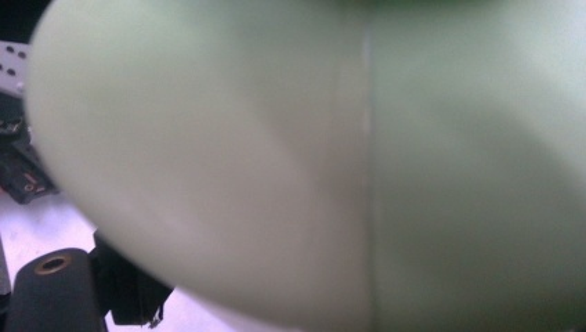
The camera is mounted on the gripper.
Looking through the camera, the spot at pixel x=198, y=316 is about 9.0 in away.
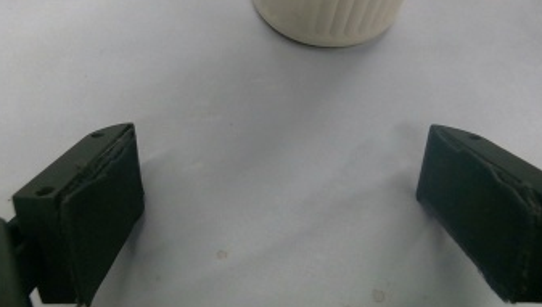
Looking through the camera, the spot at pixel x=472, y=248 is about 2.9 in away.
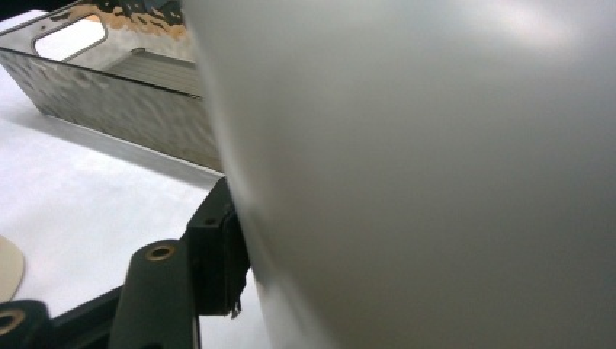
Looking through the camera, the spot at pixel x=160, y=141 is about 10.7 in away.
